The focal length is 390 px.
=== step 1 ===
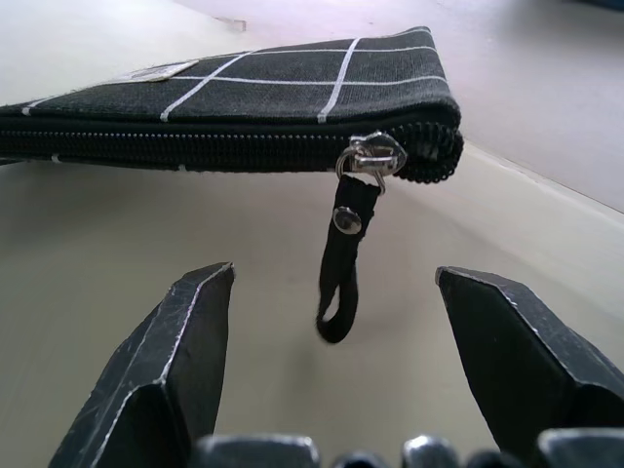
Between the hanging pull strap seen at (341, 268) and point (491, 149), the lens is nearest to the hanging pull strap seen at (341, 268).
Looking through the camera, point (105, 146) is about one hundred fourteen millimetres away.
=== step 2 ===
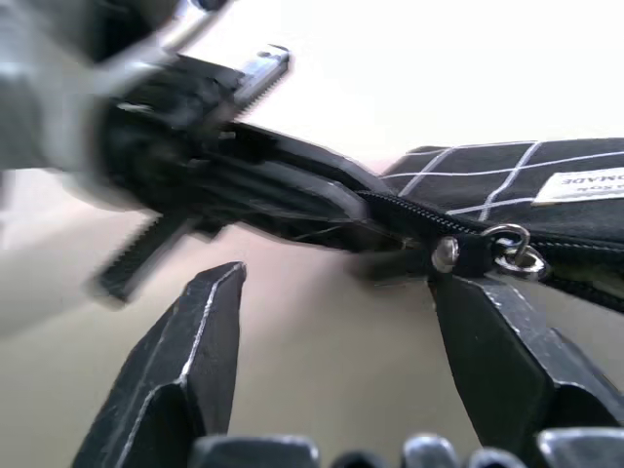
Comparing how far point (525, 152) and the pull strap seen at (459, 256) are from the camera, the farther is point (525, 152).
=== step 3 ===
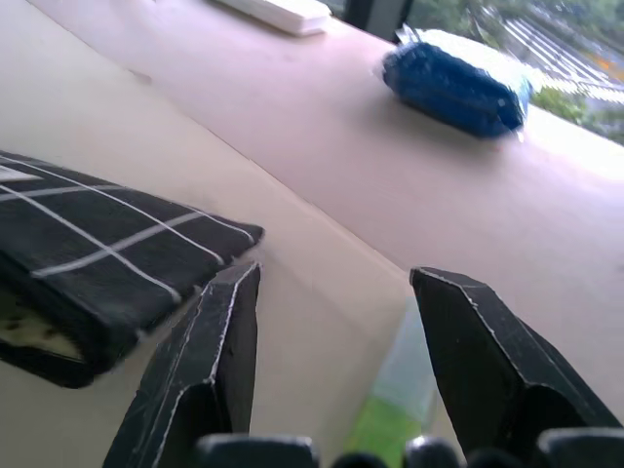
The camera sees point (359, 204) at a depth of two hundred forty-seven millimetres.
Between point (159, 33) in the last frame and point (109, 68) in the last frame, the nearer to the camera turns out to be point (109, 68) in the last frame.
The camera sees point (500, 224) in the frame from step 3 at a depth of two hundred sixty-three millimetres.
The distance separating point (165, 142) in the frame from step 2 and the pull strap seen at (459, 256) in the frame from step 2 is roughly ninety-four millimetres.
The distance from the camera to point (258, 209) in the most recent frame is two hundred twenty-four millimetres.
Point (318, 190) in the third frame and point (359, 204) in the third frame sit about twenty-eight millimetres from each other.
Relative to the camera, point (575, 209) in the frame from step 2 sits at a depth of one hundred millimetres.
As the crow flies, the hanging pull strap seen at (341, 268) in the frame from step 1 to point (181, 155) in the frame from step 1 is fifty-two millimetres.
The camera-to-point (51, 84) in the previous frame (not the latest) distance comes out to one hundred twenty-one millimetres.
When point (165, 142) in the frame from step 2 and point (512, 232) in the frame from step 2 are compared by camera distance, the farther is point (165, 142) in the frame from step 2.
